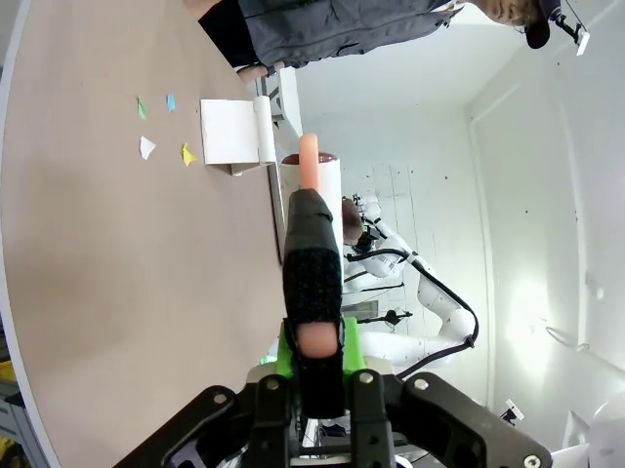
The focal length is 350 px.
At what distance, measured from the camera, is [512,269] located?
3.583 meters

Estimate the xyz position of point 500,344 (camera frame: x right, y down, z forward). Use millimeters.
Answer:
(2271, 1161, 3930)

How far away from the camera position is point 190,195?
43.6 cm

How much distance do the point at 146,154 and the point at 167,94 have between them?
0.103 metres

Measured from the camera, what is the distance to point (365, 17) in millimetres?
751

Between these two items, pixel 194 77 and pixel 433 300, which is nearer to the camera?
pixel 194 77

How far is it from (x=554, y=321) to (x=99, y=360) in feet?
11.341

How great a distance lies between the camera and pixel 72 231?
0.216 metres

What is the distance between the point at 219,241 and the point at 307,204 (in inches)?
16.78

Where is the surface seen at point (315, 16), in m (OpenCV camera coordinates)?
(-0.008, -0.566, 0.716)

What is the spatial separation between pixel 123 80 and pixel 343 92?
4193 mm

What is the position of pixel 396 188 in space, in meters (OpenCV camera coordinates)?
(1.010, -0.827, 4.460)

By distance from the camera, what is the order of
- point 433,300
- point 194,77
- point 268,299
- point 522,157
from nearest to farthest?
1. point 194,77
2. point 268,299
3. point 433,300
4. point 522,157

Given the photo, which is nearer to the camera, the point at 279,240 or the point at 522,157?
the point at 279,240

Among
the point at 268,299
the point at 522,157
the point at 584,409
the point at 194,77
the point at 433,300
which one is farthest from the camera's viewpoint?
the point at 522,157

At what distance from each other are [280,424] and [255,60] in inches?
38.24

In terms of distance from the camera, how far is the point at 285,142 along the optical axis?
1310 millimetres

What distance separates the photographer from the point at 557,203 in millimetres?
2596

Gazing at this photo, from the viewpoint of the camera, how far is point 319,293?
10.5cm

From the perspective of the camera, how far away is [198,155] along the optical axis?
472mm

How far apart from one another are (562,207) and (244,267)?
2931mm

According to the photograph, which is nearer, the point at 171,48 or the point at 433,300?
the point at 171,48

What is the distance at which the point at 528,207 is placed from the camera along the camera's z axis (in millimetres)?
3094
